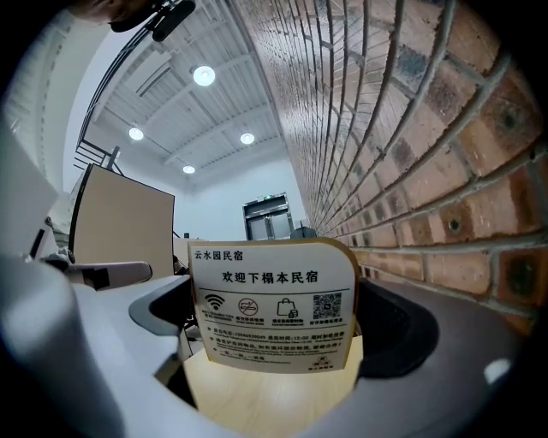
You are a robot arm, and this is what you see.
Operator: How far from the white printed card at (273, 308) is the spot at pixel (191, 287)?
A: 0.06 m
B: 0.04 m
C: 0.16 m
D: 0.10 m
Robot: A
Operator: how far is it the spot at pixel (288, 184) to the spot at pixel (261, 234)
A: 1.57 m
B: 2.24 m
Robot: B
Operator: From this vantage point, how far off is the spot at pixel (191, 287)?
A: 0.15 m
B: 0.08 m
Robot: B
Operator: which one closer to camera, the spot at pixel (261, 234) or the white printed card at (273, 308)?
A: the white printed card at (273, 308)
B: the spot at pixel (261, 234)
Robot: A
